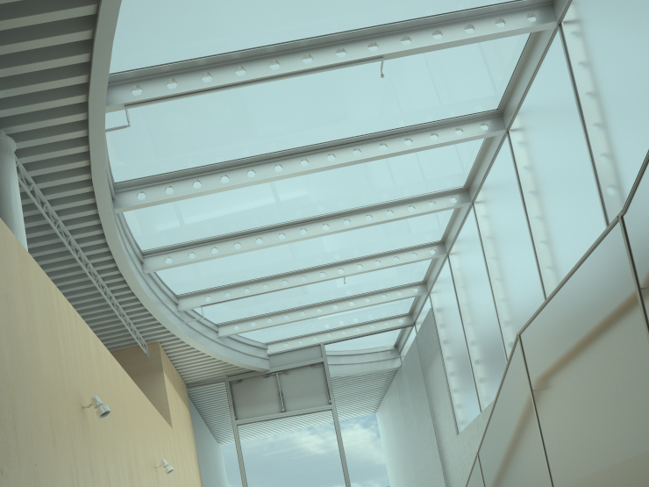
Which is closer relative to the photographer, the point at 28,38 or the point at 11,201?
the point at 28,38

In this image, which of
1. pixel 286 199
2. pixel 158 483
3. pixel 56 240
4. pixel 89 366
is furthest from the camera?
pixel 286 199

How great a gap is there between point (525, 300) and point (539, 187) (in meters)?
1.37

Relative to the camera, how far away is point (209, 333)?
1302 cm

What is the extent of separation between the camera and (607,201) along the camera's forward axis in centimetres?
684

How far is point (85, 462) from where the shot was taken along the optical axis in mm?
5875

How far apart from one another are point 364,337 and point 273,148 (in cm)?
720

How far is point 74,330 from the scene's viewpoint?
6.62 metres

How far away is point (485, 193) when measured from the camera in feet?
33.5

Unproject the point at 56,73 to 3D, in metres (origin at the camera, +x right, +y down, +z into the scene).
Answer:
(-1.96, -1.16, 6.26)

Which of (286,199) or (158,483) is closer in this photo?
(158,483)

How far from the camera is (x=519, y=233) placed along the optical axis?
905 centimetres

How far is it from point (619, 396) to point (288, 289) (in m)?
8.87

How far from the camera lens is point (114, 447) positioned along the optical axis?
7.05 meters

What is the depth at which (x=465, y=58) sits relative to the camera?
8205 mm

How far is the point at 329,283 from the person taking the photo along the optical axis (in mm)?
12913

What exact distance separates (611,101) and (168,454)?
7.15 meters

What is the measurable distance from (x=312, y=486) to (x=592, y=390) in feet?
36.3

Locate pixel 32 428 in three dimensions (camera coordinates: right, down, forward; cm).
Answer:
(-190, 116, 481)

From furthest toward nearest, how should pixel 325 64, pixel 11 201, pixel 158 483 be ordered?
pixel 158 483 > pixel 325 64 > pixel 11 201

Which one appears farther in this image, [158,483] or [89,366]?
[158,483]

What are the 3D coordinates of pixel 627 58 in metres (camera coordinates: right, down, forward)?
(2.37, -1.38, 6.44)

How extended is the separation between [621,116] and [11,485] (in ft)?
17.7
